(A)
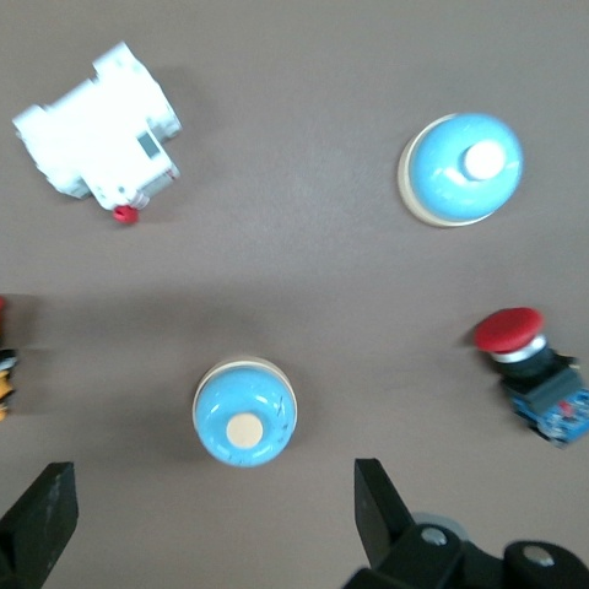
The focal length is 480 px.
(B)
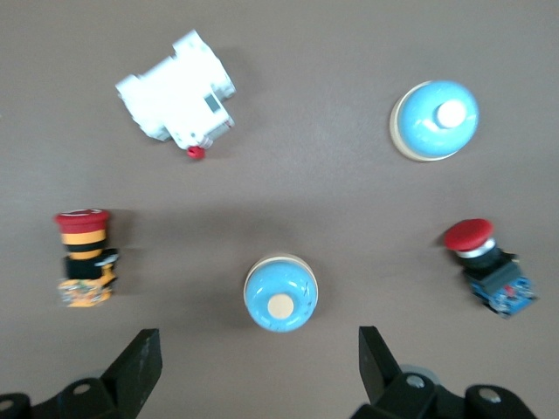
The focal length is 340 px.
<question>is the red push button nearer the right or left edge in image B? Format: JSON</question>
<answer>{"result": "right"}</answer>
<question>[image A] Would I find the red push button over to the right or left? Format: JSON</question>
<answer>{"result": "right"}</answer>
